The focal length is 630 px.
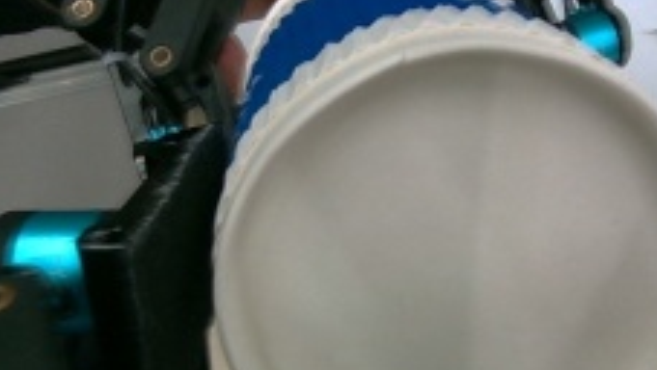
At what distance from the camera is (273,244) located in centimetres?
7.5

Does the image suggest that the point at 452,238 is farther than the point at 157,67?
No

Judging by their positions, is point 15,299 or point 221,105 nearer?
point 15,299

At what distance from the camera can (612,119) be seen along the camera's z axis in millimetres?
71

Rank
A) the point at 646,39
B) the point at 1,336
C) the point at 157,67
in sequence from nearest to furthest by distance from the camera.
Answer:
the point at 1,336
the point at 157,67
the point at 646,39

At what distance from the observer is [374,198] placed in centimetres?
7.4

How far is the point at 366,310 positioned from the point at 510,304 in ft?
0.061

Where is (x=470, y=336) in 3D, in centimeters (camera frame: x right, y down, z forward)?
(1.8, 2.0, 8.0)

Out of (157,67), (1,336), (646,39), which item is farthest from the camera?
(646,39)

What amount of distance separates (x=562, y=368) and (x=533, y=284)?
1.4 centimetres

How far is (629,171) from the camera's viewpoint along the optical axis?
0.241 ft

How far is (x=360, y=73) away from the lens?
0.068 metres

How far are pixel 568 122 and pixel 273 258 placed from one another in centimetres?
3.8

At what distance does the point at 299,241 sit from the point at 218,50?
0.090 meters

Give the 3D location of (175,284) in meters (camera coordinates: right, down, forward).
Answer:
(-0.021, 0.014, 0.087)

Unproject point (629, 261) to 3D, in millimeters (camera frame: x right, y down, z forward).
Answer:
(38, 10, 77)

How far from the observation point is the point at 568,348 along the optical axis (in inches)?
3.19

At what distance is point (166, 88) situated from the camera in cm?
14.4

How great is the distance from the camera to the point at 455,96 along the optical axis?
69 mm

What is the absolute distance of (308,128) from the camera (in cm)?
7.0
